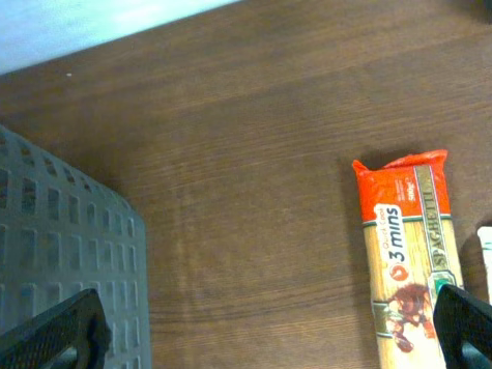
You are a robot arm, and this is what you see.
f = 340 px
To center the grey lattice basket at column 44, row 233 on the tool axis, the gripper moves 0.157 m left and 0.059 m down.
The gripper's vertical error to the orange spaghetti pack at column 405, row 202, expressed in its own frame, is 0.084 m down.
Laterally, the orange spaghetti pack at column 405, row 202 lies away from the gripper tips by 0.130 m right.
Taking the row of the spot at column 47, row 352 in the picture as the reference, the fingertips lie above it.
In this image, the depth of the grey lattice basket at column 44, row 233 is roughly 0.232 m.
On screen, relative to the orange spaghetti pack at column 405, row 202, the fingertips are lower.
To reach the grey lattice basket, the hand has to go left.
